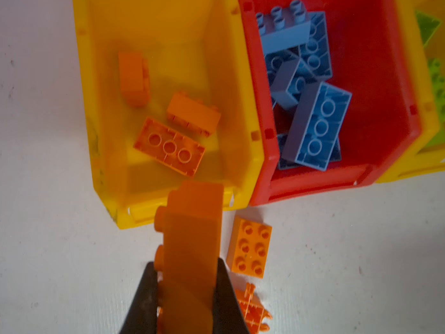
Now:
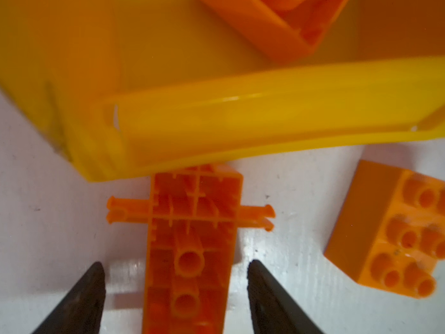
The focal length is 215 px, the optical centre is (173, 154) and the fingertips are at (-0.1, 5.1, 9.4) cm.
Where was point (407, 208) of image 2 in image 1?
[246, 235]
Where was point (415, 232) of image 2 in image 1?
[250, 246]
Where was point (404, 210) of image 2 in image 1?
[244, 236]
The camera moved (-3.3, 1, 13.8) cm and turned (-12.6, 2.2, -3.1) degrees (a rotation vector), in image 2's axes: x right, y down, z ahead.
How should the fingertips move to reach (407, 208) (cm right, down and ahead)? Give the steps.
In image 1: (246, 235)
Lens distortion: small
With the camera's turn undone = (246, 235) rotated by (12.6, -2.2, 3.1) degrees = (230, 187)
Parallax in x = 230 - 407 = -177 px
Pixels from centre = 230 - 173 = 57 px
Depth = (focal length * move right - pixels from centre * move ahead) / parallax = (215 * (-3.3) - 57 * 13.8) / (-177) = (-709.5 - 786.6) / (-177) = -1496.1 / (-177) = 8.5 cm
Right of the camera = (x - centre x) * depth / focal length = (407 - 173) * 8.5 / 215 = 9.3 cm
Down from the camera = (y - centre y) * depth / focal length = (208 - 154) * 8.5 / 215 = 2.1 cm
From the fingertips = (right, down, depth) - fingertips = (9.3, 2.1, 8.5) - (-0.1, 5.1, 9.4) = (9.4, -3.0, -0.9) cm
If I closed now, would that point be between the fingertips? no
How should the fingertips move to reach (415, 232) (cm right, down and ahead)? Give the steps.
In image 1: (250, 246)
Lens distortion: small
With the camera's turn undone = (250, 246) rotated by (12.6, -2.2, 3.1) degrees = (233, 197)
Parallax in x = 233 - 415 = -182 px
Pixels from centre = 233 - 173 = 60 px
Depth = (focal length * move right - pixels from centre * move ahead) / parallax = (215 * (-3.3) - 60 * 13.8) / (-182) = (-709.5 - 828) / (-182) = -1537.5 / (-182) = 8.4 cm
Right of the camera: about 9.5 cm
Down from the camera: about 2.9 cm
From the fingertips = (right, down, depth) - fingertips = (9.5, 2.9, 8.4) - (-0.1, 5.1, 9.4) = (9.6, -2.2, -1.0) cm
If I closed now, would that point be between the fingertips? no
